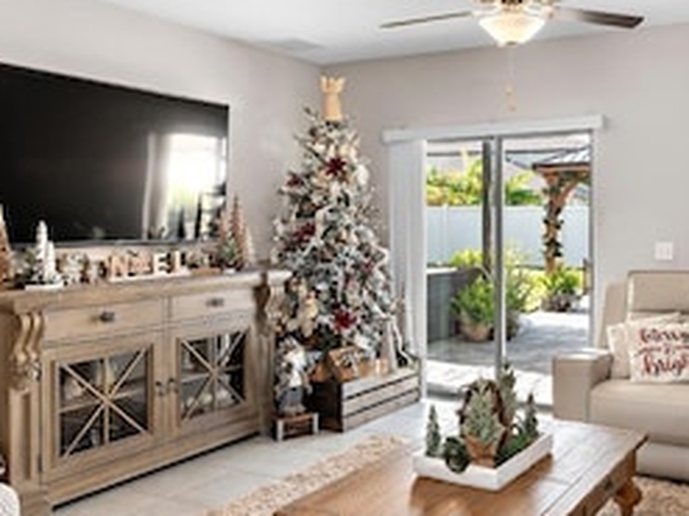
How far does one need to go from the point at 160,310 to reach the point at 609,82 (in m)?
3.08

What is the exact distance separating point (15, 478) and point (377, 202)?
119 inches

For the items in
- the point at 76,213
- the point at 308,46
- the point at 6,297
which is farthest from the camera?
the point at 308,46

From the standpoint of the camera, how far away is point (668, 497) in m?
3.18

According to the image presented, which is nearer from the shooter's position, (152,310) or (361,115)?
(152,310)

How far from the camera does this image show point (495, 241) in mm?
5340

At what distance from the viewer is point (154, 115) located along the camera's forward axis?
4558 mm

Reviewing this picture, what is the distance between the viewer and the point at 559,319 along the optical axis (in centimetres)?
529

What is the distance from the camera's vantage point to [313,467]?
13.5 ft

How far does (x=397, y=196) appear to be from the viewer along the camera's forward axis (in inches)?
221

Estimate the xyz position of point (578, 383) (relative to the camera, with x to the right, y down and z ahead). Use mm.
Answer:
(1252, 659, 3684)

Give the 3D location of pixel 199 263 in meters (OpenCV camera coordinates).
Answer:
(-0.85, 0.02, 4.91)

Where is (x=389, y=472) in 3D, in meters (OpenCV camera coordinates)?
(0.19, 0.76, 2.65)

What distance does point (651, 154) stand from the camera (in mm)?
4386

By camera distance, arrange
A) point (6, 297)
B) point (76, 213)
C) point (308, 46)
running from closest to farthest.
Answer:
point (6, 297)
point (76, 213)
point (308, 46)

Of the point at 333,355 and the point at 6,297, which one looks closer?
the point at 6,297

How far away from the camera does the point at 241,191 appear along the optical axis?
5310 mm

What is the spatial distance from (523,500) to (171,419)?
244 centimetres

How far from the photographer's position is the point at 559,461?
2.62m

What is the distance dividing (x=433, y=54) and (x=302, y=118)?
1.12 meters

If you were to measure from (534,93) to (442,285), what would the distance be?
168 centimetres

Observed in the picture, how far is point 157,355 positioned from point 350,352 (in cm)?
122

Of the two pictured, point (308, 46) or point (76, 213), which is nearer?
point (76, 213)
